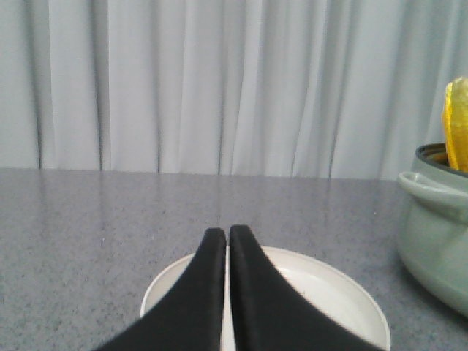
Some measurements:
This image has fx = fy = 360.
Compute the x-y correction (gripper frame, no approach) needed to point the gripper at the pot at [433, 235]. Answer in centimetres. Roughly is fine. 19 cm right, 12 cm down.
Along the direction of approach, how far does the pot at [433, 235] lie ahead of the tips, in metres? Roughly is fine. Around 0.18 m.
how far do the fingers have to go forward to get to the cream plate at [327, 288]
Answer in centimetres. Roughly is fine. Around 17 cm.
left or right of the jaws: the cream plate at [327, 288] Right.
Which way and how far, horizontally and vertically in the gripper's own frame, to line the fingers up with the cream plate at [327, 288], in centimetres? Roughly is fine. 10 cm right, 17 cm down.
